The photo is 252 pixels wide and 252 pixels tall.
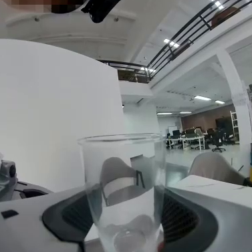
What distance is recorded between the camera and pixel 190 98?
13.873 feet

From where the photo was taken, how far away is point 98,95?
1220mm

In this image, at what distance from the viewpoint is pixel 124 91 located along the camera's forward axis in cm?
308.4

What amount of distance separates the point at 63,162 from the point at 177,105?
6.089m

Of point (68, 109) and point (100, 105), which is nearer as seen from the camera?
point (68, 109)

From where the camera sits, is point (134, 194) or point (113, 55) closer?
point (134, 194)

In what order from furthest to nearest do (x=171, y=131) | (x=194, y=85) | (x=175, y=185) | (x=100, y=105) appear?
(x=171, y=131) → (x=194, y=85) → (x=100, y=105) → (x=175, y=185)

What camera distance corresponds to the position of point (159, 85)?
3041 millimetres

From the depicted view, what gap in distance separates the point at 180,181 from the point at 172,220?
53.4cm

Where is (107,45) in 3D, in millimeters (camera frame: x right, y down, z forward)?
(-943, -4376, 4724)

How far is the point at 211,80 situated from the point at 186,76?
148.4cm

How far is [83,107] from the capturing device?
3.644 feet

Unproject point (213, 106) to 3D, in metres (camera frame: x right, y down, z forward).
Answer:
(5.161, -1.285, 4.917)

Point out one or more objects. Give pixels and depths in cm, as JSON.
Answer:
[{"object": "cup", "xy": [123, 197], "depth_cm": 6.2}]

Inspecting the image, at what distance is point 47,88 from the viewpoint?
3.188ft

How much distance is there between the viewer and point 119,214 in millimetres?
60

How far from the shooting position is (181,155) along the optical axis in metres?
4.143

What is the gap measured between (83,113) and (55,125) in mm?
322
